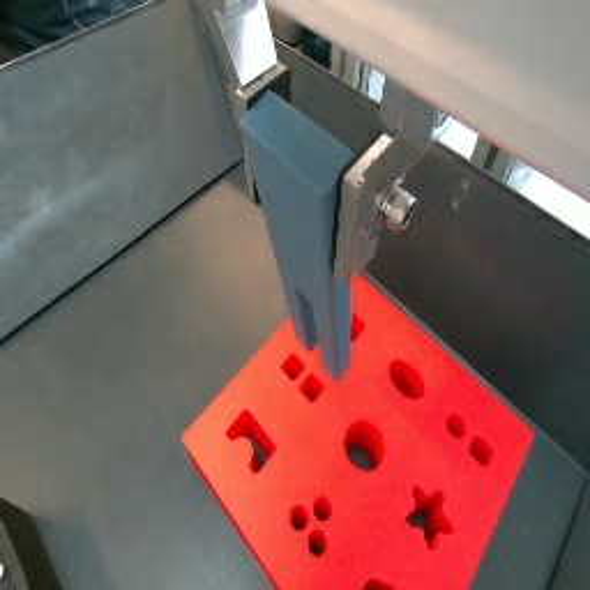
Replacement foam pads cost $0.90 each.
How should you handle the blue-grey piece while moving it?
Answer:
Grip it firmly and keep it upright.
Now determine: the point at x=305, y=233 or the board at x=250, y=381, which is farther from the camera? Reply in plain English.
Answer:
The board is further.
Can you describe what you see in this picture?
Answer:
A metal gripper holds a blue-grey two-pronged piece above a red board with variously shaped holes, inside a grey bin.
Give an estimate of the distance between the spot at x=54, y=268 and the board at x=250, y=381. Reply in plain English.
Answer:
roughly 28.9 centimetres
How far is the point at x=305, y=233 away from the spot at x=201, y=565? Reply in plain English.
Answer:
Just about 28.5 centimetres.
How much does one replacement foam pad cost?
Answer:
One replacement foam pad costs $0.90.
